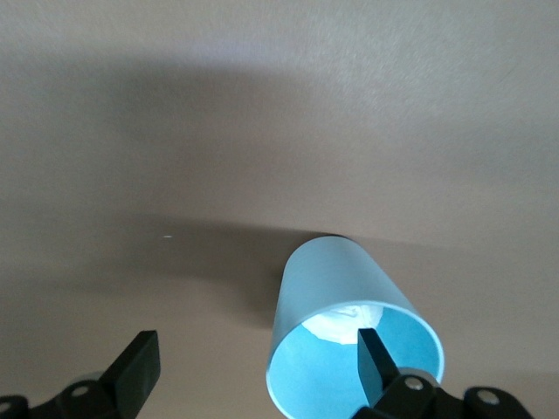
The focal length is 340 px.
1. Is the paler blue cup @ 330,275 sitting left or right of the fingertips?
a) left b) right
b) right
